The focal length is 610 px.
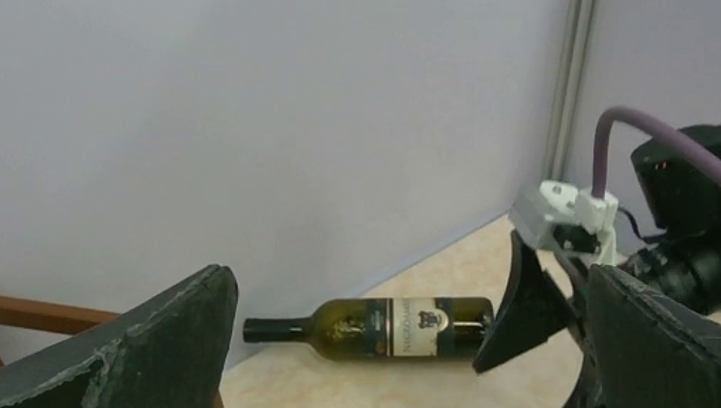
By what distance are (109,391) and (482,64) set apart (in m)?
0.764

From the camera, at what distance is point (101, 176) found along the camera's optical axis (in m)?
0.562

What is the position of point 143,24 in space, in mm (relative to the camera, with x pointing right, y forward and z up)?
(-180, 524, 150)

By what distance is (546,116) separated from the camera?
0.944 metres

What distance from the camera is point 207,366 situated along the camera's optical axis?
0.134 meters

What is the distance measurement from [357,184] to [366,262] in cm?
12.9

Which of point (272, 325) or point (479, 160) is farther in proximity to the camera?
point (479, 160)

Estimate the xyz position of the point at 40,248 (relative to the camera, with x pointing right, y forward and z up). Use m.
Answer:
(-0.279, 0.557, -0.039)

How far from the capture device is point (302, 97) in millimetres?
653

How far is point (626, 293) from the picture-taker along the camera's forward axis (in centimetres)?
12.0

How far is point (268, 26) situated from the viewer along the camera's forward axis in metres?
0.593

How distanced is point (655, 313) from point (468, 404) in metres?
0.619

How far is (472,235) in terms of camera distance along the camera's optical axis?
934 millimetres

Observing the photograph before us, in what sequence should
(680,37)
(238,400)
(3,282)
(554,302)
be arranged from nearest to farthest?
(554,302) < (3,282) < (238,400) < (680,37)

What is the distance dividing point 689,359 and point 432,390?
0.644 meters

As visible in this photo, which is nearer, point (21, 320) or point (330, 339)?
point (21, 320)

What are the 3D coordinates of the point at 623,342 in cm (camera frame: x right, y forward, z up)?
(5.3, 11.9, -2.8)

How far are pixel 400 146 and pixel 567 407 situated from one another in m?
0.461

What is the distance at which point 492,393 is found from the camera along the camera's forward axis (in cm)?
69.5

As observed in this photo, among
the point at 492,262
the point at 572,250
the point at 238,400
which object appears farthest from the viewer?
the point at 492,262

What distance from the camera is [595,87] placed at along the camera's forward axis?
897 mm

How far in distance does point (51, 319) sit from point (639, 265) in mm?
429

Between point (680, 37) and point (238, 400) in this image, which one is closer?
point (238, 400)
